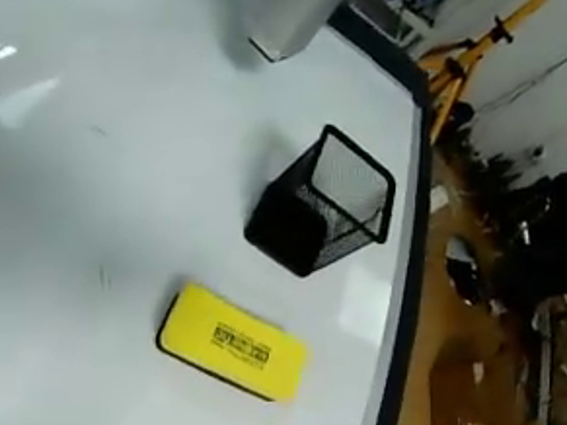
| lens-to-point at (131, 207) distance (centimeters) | 31 |
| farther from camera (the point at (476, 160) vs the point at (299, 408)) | point at (476, 160) |
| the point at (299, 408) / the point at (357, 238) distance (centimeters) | 14 |
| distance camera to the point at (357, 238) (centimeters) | 31 |
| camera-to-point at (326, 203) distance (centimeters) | 29 |
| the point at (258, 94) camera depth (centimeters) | 45 |
